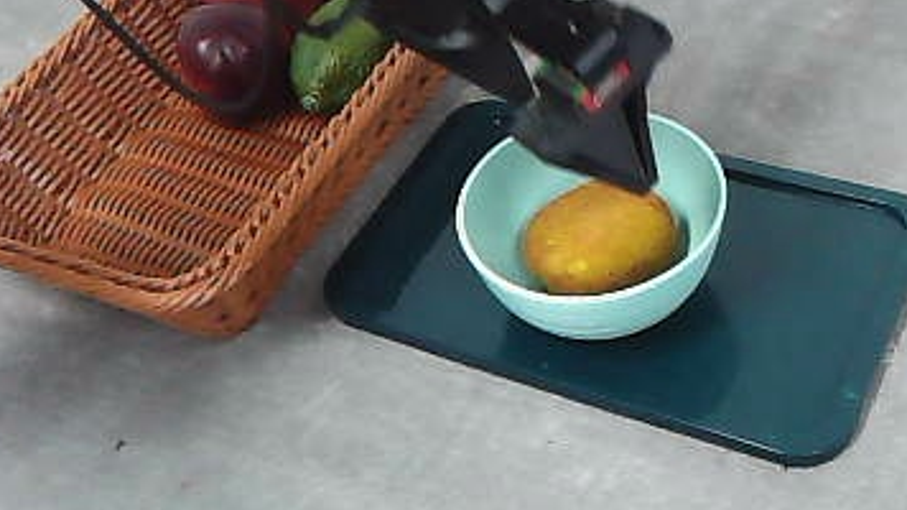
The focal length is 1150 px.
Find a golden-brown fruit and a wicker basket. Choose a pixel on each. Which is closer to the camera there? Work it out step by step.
Golden-brown fruit: at (605, 240), depth ~ 50.5 cm
Wicker basket: at (108, 161), depth ~ 63.0 cm
Comparison: 50.5 < 63.0
Closer: golden-brown fruit
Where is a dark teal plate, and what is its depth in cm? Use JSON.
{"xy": [796, 327], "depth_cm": 52.2}
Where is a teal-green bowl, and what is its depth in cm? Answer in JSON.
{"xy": [500, 256], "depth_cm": 51.8}
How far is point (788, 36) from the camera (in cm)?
65.2
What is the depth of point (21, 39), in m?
0.726
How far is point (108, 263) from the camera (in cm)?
58.3
